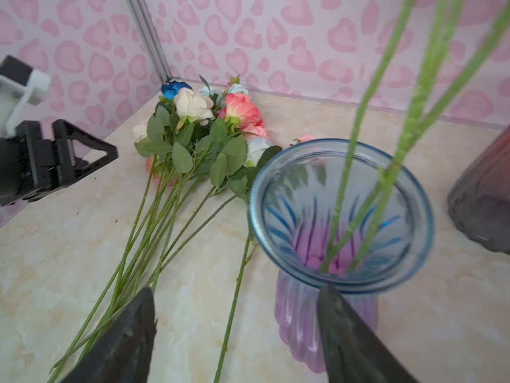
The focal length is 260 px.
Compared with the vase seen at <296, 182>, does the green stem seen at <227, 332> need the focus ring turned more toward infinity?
yes

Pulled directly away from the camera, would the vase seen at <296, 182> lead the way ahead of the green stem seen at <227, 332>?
no

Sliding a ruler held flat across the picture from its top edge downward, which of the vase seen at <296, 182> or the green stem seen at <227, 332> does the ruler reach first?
the vase

